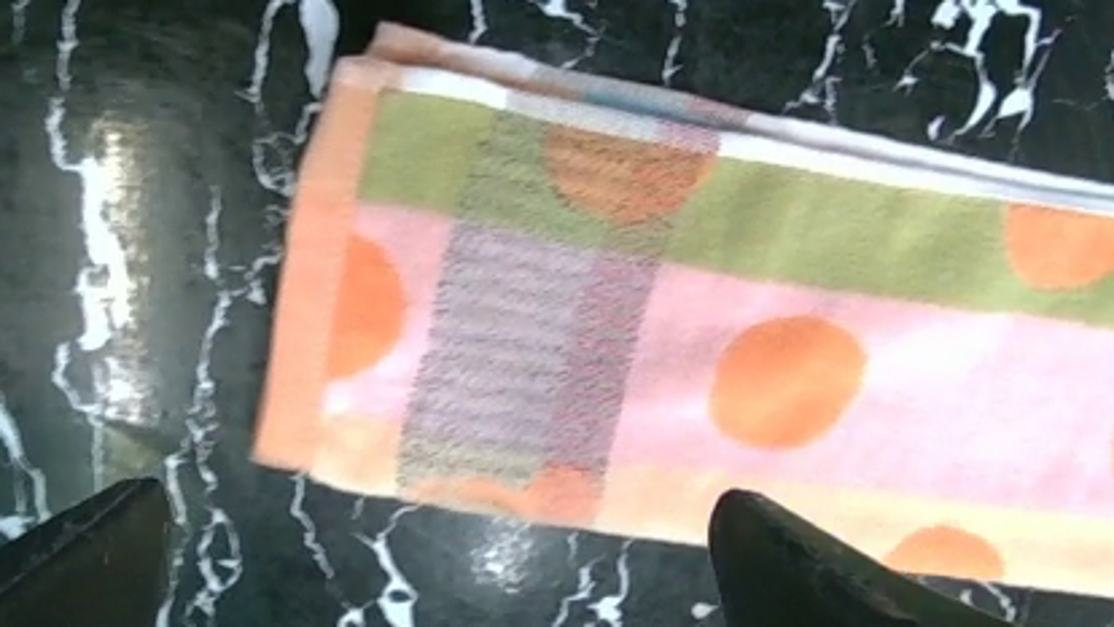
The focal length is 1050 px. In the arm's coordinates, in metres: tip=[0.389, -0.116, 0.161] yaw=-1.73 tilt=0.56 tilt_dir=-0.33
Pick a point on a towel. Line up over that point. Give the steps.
Towel: pixel (601, 305)
Spot straight below the gripper: (389, 278)
Error right in the image ~ 0.059 m
Error up in the image ~ -0.008 m
Image right, in the arm's axes = (cos(yaw), sin(yaw)) = (cos(-1.73), sin(-1.73)) = (-0.159, -0.987)
Image up, in the arm's axes = (-sin(yaw), cos(yaw)) = (0.987, -0.159)
Move = error right * image right + error up * image up = 0.059 * (-0.159, -0.987) + (-0.008) * (0.987, -0.159) = (-0.017, -0.057) m
Goal = tip + move = (0.389, -0.116) + (-0.017, -0.057) = (0.372, -0.173) m
Distance to move = sqrt((-0.017)**2 + (-0.057)**2) = 0.059 m
Lined up before the move (within 0.02 m)? 0.059 >= 0.02, so no
